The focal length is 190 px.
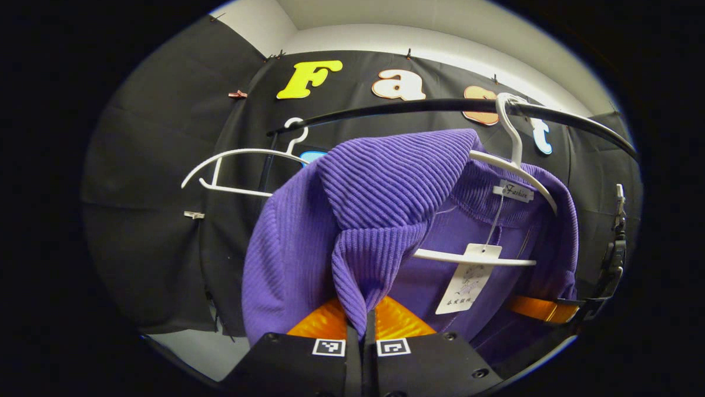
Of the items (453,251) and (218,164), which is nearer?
(453,251)

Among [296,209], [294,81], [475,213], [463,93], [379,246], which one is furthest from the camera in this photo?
[294,81]

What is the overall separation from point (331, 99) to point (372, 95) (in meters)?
0.184

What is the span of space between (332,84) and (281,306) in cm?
93.8

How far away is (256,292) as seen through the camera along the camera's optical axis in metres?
0.101

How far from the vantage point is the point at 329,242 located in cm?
10.5

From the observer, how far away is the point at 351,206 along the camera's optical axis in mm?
93

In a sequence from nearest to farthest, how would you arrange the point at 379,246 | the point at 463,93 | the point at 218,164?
1. the point at 379,246
2. the point at 218,164
3. the point at 463,93

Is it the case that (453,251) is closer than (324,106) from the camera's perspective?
Yes

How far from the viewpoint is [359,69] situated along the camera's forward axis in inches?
28.46

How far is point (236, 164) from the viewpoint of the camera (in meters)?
0.777

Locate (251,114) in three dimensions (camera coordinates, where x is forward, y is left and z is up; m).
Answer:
(0.791, 0.535, 0.497)

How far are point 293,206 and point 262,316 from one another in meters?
0.092

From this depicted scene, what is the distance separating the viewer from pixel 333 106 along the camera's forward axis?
718 mm

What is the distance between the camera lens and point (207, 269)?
728 millimetres

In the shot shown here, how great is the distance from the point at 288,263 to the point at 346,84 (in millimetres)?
890

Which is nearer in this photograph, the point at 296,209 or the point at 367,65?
the point at 296,209

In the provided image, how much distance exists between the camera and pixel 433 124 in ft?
2.118

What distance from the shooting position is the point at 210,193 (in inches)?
29.93

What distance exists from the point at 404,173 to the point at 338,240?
5.2 centimetres

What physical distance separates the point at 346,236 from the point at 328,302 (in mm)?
60

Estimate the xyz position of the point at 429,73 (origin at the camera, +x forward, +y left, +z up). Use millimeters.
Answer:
(670, -365, 698)

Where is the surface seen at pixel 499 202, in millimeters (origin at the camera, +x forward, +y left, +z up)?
(133, -134, -3)
